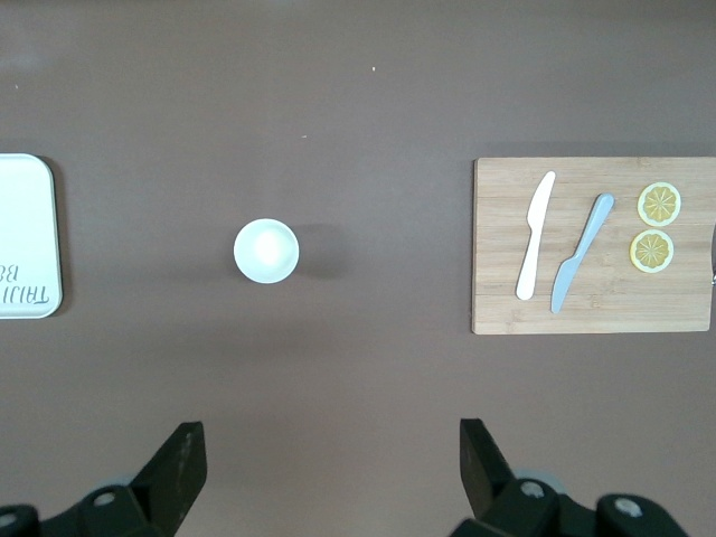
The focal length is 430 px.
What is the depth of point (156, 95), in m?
0.568
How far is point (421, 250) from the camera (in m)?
0.590
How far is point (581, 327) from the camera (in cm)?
58.9
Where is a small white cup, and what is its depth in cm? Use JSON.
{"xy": [266, 245], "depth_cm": 50.8}
